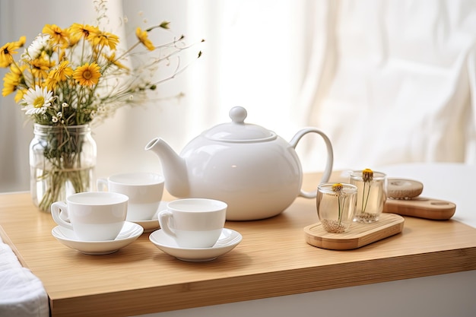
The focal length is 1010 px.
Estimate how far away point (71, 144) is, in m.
1.491
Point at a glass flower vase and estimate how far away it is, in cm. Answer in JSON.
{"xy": [60, 163], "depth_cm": 149.6}
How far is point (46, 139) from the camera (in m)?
1.487
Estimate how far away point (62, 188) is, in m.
1.502
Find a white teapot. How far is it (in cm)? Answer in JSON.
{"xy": [239, 167], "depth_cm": 142.9}
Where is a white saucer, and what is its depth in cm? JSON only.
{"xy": [98, 245], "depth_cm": 127.7}
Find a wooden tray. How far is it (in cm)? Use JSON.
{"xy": [354, 233], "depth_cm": 135.2}
